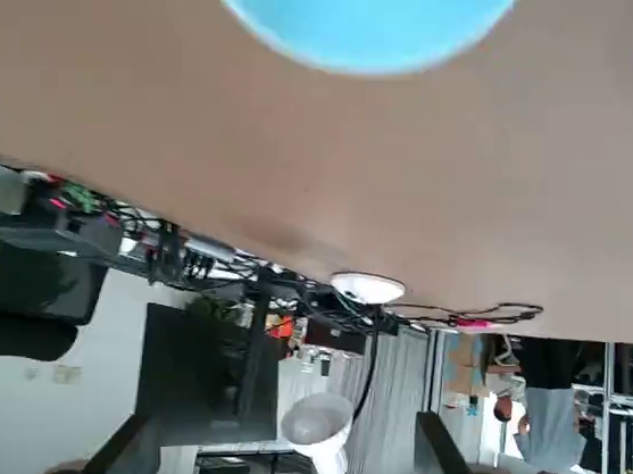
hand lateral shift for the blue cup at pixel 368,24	3.5 centimeters right
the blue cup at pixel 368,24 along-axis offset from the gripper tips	8.8 centimeters
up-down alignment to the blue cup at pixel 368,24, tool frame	16.8 centimeters up
